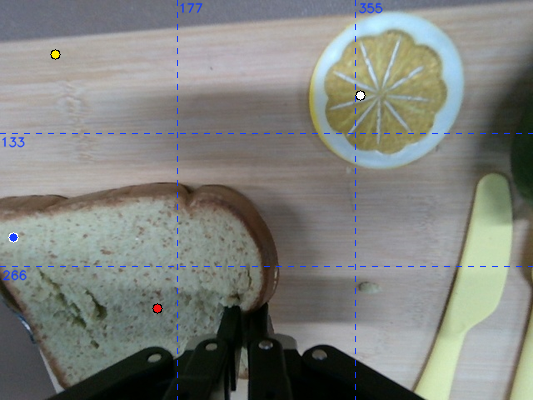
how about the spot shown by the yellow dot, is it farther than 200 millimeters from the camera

Nope.

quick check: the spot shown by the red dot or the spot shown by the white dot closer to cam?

spot shown by the white dot

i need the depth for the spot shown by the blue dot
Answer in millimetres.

151

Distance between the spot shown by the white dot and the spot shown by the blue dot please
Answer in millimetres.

169

